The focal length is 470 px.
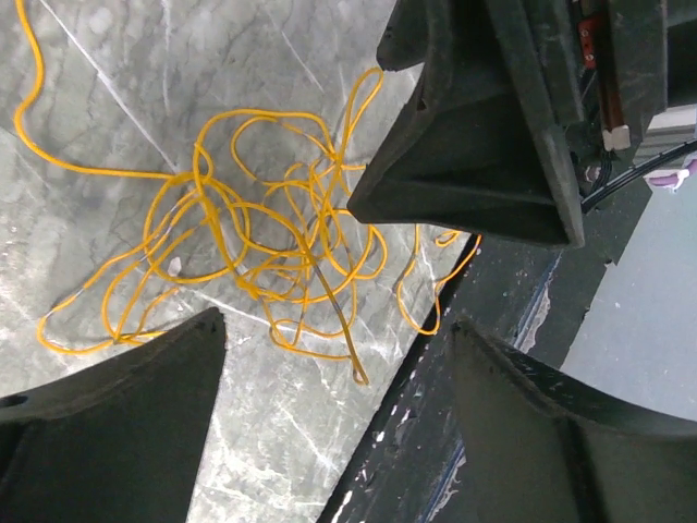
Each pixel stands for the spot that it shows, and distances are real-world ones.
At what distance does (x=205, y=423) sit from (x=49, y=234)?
0.346 feet

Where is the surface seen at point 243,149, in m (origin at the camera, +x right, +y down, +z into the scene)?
(-0.047, -0.049, 0.210)

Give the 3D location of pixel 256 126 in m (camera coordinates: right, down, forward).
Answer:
(-0.041, -0.060, 0.211)

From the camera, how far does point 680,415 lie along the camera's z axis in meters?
0.416

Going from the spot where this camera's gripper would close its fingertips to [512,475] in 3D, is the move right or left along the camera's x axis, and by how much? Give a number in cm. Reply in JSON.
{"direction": "right", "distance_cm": 3.4}

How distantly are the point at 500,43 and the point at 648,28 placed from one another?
3.8cm

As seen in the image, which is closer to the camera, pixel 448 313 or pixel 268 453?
pixel 268 453

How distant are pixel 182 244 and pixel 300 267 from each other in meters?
0.056

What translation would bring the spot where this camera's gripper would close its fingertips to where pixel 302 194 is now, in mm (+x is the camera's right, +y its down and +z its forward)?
(-18, -50, 76)

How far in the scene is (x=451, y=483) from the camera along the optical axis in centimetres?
28.9

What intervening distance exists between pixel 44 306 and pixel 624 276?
36.5cm

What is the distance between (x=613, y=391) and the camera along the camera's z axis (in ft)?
1.180

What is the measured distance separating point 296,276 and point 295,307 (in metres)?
0.016

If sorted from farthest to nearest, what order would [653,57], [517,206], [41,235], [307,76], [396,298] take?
1. [396,298]
2. [307,76]
3. [41,235]
4. [517,206]
5. [653,57]

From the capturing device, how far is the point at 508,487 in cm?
8.9

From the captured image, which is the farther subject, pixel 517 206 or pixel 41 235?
pixel 41 235

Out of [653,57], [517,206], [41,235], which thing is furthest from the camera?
[41,235]

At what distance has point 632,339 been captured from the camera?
1.192 ft

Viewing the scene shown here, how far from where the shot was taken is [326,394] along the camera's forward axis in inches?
9.67

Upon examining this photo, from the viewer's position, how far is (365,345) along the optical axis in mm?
253

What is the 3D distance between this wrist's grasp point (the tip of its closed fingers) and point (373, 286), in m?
0.103

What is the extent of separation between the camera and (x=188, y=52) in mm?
194

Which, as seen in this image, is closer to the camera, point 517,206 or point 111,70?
point 517,206

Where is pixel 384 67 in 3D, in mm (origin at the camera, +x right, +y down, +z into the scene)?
(17, -88, 213)

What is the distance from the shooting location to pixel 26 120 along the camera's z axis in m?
0.172

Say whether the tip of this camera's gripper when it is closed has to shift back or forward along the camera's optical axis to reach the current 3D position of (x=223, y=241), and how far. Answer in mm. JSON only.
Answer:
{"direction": "forward", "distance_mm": 61}

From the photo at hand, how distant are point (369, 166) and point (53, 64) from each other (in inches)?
4.90
